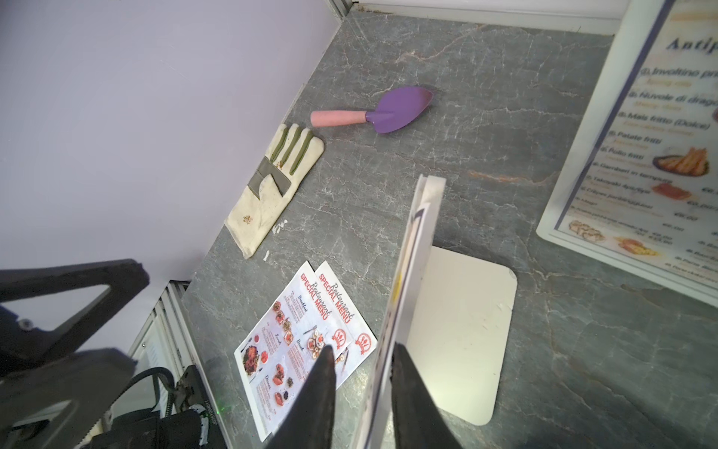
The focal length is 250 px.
How far are the tips of the gripper jaws from the purple trowel at pixel <402, 103>?

36.3 cm

Left or right of the claw is the pink handle at pixel <322, 117>?

left

What's the forward offset of the Dim Sum menu at pixel <641, 206> from the fingertips along the tool axis?

9.5 cm

How far ahead of your fingertips is the pink handle at pixel <322, 117>, counting only the way the gripper faces?

39.4 cm

how much up/down does the arm need to go, in the gripper's own frame, to face the pink handle at pixel <322, 117> straight on

3.9 cm up

